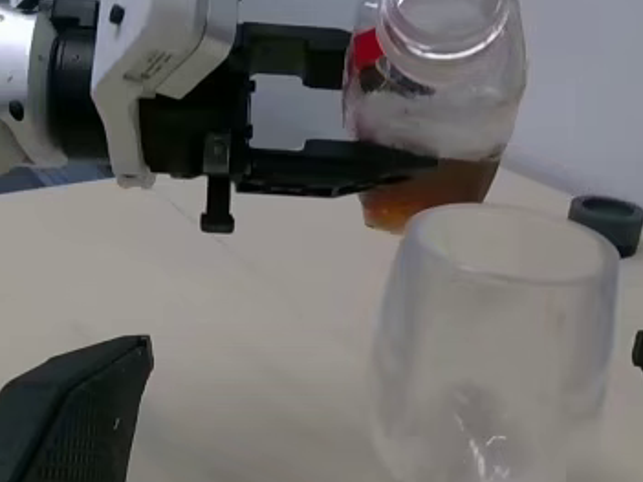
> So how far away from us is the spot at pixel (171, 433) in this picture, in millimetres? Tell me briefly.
387 millimetres or so.
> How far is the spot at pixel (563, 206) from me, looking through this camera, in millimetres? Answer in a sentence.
I'd estimate 756 millimetres.
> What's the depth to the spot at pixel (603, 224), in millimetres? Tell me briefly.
653 millimetres or so.
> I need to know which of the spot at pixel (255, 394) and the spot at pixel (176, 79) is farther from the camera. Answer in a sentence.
I'd go with the spot at pixel (255, 394).
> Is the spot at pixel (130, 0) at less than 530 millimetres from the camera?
Yes.
